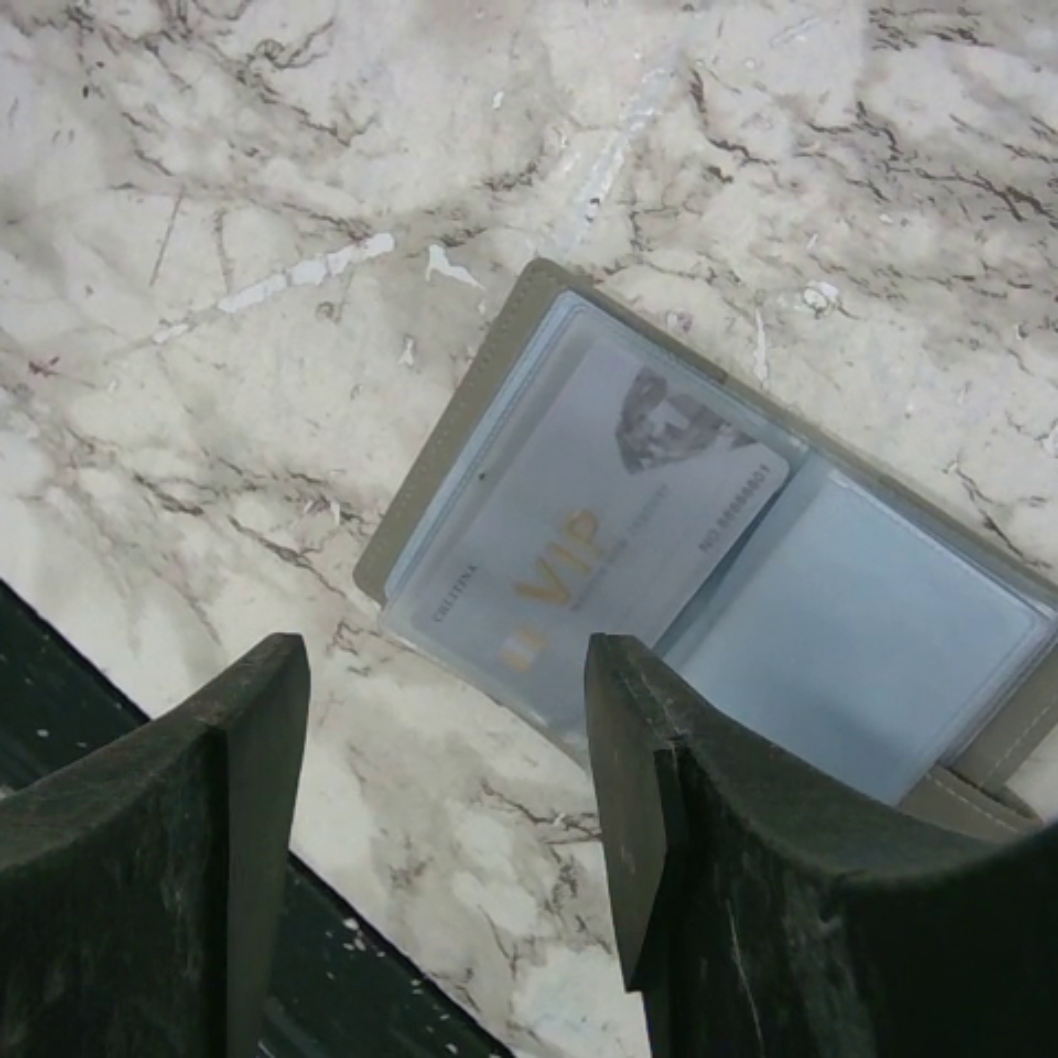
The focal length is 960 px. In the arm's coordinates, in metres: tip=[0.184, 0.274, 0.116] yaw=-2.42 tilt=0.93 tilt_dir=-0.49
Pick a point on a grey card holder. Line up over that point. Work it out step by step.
Grey card holder: at (624, 501)
Where the gripper would land: (618, 601)
Error right in the image ≈ 0.003 m
Error up in the image ≈ 0.024 m
Image right, in the arm's axes = (cos(yaw), sin(yaw)) = (cos(-2.42), sin(-2.42)) = (-0.751, -0.661)
Image up, in the arm's axes = (-sin(yaw), cos(yaw)) = (0.661, -0.751)
Move = error right × image right + error up × image up = 0.003 × (-0.751, -0.661) + 0.024 × (0.661, -0.751) = (0.014, -0.020) m
Target = tip + move = (0.184, 0.274) + (0.014, -0.020) = (0.198, 0.254) m
Distance to move = √(0.014² + (-0.020)²) = 0.024 m
Already lined up (within 0.02 m)? 0.024 ≥ 0.02, so no
